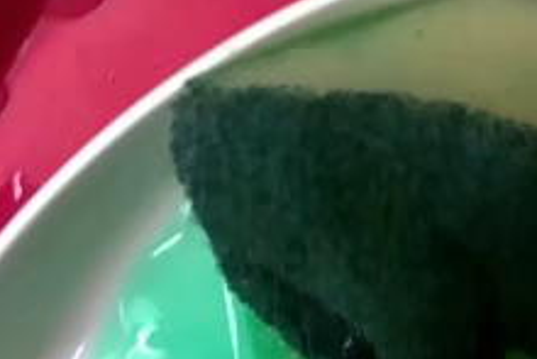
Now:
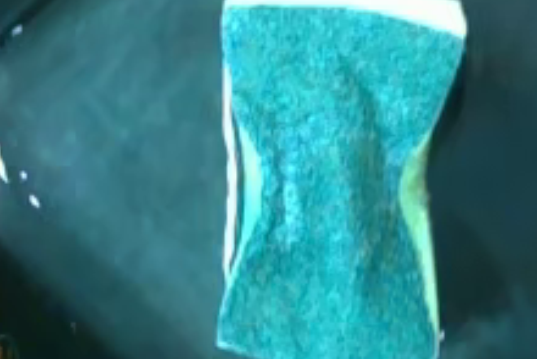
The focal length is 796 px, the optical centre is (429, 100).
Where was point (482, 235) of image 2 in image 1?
out of view
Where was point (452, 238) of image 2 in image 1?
out of view
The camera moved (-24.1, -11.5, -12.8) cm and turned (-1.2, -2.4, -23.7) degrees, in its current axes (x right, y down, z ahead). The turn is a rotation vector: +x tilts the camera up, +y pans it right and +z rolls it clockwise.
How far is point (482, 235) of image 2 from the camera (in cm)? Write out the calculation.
Same point in image 1: out of view, so can't triangulate
Depth ≈ 21.4 cm
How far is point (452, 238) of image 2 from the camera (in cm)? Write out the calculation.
Same point in image 1: out of view, so can't triangulate
Depth ≈ 21.4 cm
